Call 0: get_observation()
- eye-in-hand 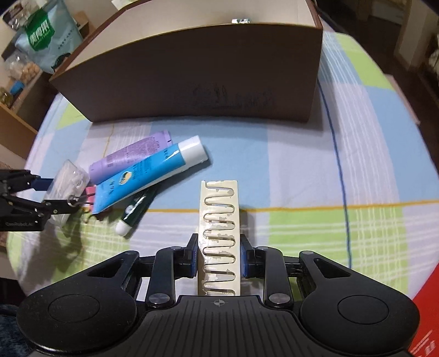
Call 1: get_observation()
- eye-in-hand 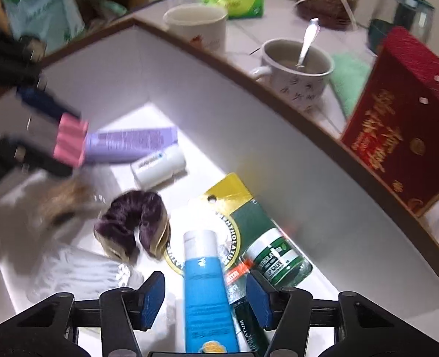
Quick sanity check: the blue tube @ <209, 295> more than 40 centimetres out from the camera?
No

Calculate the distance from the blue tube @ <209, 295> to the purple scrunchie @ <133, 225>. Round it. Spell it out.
Eight centimetres

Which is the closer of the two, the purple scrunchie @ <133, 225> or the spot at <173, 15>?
The purple scrunchie @ <133, 225>

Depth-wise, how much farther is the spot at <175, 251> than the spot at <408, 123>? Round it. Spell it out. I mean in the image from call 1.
Five centimetres

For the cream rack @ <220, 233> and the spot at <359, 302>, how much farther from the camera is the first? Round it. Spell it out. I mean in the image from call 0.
Eight centimetres

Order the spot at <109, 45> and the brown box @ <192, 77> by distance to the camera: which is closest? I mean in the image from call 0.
The brown box @ <192, 77>

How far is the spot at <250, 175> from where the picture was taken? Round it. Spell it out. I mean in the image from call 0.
Twenty centimetres

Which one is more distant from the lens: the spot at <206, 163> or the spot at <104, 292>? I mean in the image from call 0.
The spot at <206, 163>

